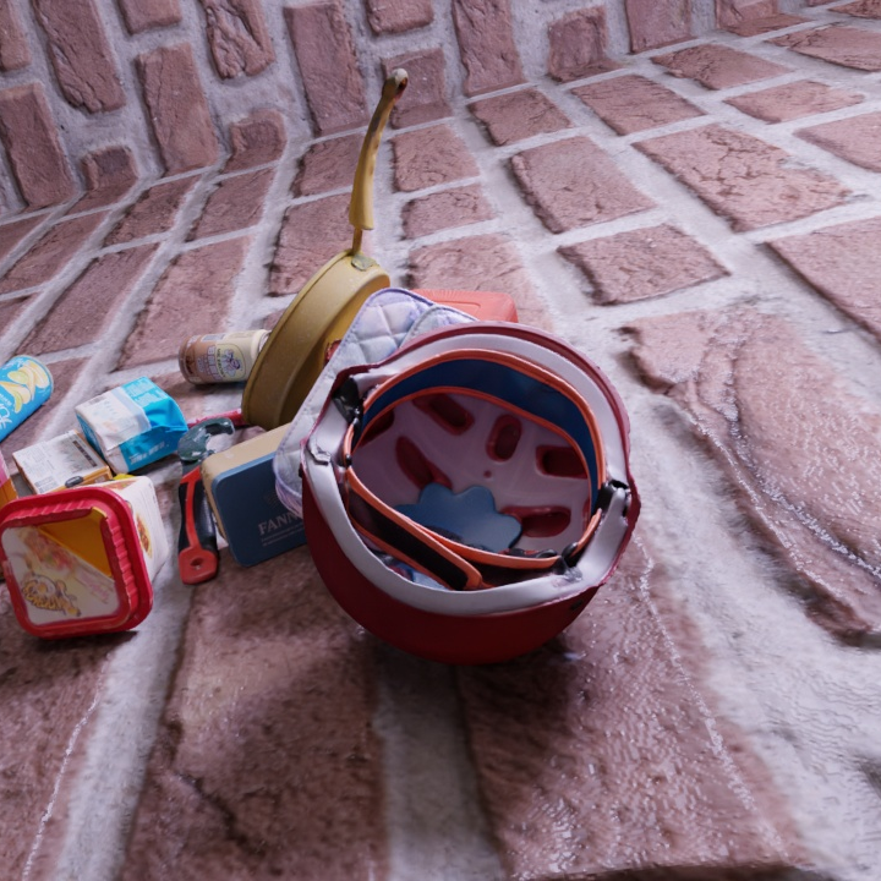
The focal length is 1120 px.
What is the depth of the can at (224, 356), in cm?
130.6
